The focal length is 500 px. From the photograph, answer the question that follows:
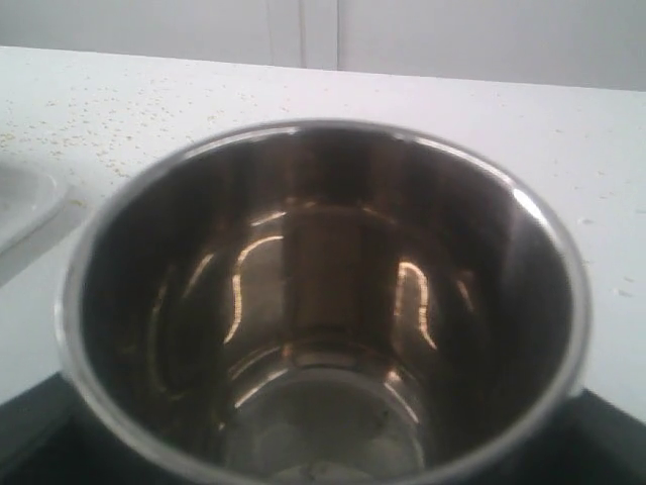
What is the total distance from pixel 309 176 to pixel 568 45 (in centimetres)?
79.5

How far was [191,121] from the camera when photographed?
1.122 feet

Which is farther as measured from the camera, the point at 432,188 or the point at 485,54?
the point at 485,54

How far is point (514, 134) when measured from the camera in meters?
0.310

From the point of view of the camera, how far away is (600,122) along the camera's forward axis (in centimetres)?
32.1

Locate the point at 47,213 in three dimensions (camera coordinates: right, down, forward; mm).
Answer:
(-133, -4, 244)

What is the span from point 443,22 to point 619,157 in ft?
1.962

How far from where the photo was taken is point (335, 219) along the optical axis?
4.83 inches

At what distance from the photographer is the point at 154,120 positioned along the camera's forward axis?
0.346m

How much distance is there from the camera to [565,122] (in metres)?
0.322

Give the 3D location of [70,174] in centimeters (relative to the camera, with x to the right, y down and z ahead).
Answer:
(-14.2, -2.7, 28.3)

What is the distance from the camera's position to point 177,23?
0.930 metres

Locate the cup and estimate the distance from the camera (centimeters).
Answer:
(323, 304), 13.4 centimeters

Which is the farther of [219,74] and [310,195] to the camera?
[219,74]

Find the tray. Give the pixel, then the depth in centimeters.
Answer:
(20, 202), 25.4 centimeters

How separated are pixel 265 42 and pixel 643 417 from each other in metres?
0.878

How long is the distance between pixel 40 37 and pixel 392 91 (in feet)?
3.065

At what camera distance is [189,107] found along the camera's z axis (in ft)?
1.192

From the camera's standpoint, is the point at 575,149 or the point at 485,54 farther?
the point at 485,54
